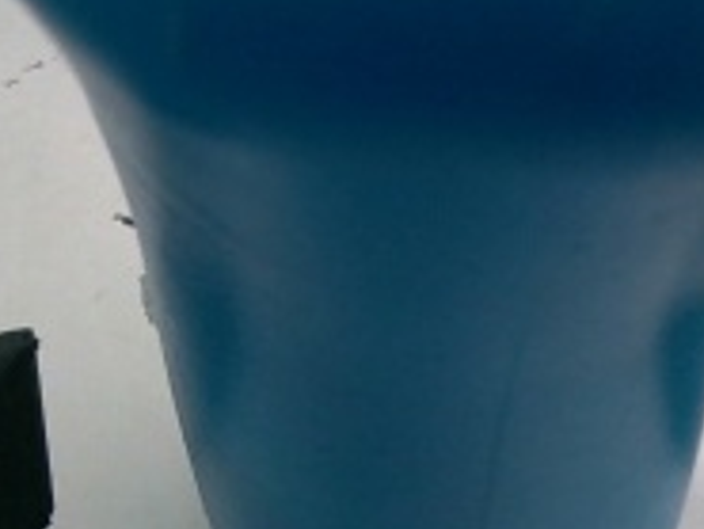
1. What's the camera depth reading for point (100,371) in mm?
approximately 192 millimetres
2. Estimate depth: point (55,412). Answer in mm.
approximately 184 millimetres
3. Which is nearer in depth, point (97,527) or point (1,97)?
point (97,527)
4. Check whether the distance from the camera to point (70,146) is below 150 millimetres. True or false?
false
